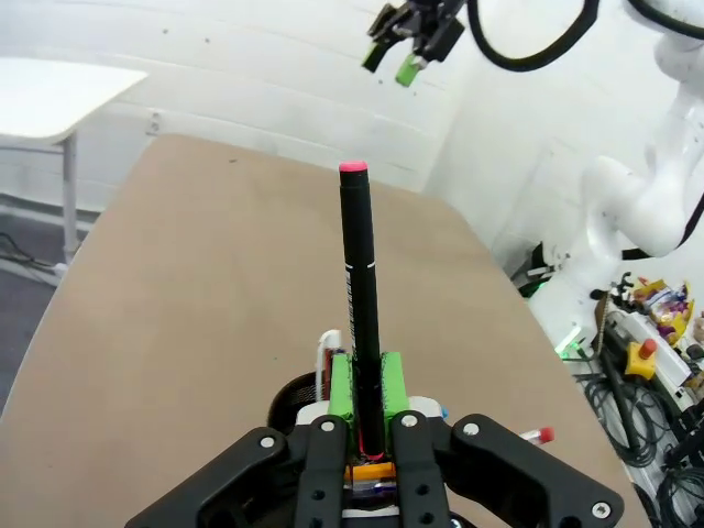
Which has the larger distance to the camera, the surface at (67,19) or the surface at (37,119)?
The surface at (67,19) is further away.

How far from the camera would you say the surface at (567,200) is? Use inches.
78.2 inches.

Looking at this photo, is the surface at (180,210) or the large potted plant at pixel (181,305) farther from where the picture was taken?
There isn't a large potted plant in this view.

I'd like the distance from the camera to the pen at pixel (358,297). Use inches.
About 5.0 inches.

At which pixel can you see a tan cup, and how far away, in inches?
I don't see any tan cup in this image.

